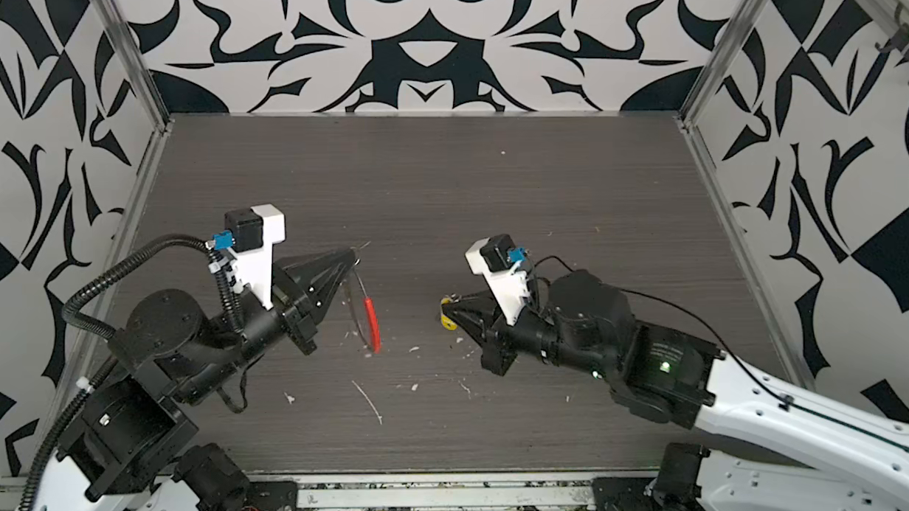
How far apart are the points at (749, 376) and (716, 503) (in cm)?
22.0
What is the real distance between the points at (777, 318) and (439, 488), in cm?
66.6
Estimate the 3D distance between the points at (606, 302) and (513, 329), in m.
0.13
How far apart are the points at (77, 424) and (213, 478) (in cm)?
24.7
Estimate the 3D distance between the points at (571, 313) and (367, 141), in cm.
78.8
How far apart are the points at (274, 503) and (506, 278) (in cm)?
46.4
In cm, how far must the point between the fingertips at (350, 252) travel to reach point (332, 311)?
6.4
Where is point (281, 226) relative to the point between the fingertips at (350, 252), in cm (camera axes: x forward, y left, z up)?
-8.3, 5.6, 3.6
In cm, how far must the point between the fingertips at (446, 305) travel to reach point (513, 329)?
10.9
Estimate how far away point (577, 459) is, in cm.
80.1
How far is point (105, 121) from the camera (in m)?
1.07
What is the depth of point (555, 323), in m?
0.55
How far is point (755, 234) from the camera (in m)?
1.08
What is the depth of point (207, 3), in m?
1.06
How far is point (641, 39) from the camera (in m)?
1.13
